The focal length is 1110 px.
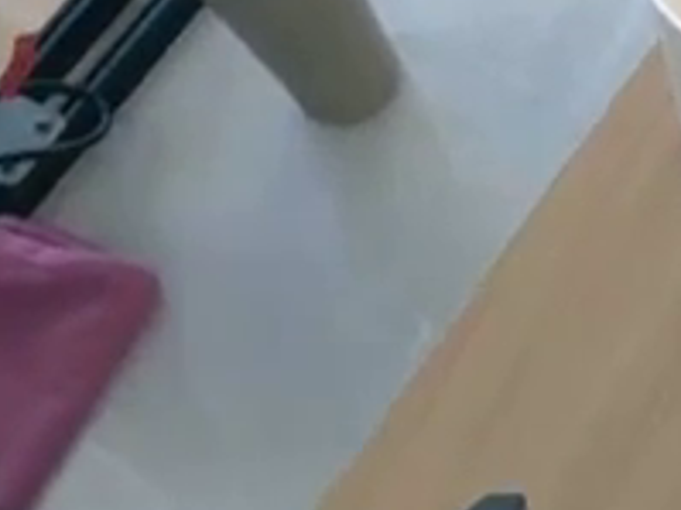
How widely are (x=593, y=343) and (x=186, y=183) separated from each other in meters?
0.36

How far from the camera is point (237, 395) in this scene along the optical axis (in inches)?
22.36

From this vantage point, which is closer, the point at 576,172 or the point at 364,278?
the point at 576,172

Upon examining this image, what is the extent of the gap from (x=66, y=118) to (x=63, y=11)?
9.6cm

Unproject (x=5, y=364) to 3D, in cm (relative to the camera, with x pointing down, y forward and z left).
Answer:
(5.8, 62.0, 16.6)

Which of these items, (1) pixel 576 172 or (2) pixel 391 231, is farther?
(2) pixel 391 231

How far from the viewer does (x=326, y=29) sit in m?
0.57

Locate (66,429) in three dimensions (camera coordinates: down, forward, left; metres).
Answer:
(0.088, 0.596, 0.132)

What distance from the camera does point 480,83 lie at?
0.60m

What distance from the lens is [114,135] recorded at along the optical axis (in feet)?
2.28

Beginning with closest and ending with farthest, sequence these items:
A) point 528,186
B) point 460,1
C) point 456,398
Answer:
point 456,398 → point 528,186 → point 460,1

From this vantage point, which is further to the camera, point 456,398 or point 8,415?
point 8,415

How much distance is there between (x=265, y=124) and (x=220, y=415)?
0.17 m

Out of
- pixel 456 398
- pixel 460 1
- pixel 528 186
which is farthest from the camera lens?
pixel 460 1

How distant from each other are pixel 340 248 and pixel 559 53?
15.5 centimetres

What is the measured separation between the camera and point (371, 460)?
34.8 cm

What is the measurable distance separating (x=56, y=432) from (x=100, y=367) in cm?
3.8

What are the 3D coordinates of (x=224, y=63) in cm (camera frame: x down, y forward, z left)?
(-11.0, 69.1, 6.3)

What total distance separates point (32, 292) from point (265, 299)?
123 mm

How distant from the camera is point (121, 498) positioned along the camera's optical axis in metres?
0.57

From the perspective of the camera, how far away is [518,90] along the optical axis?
1.941 ft

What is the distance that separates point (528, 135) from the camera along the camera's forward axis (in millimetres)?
575

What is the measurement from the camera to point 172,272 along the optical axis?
62.5 centimetres
